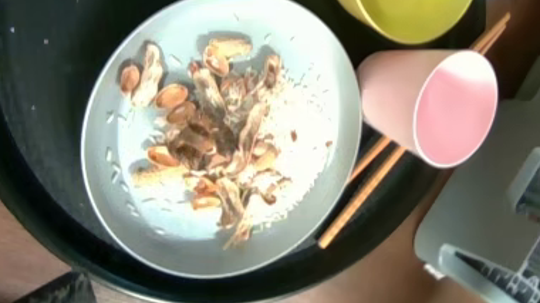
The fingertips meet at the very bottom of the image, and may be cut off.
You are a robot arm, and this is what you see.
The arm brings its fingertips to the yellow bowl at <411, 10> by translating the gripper 0.065 meters right, 0.002 meters up and 0.272 meters forward.
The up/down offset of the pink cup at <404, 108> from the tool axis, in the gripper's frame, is 0.046 meters down.
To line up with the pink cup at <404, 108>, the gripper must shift right.
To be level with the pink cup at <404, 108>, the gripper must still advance 0.200 meters.
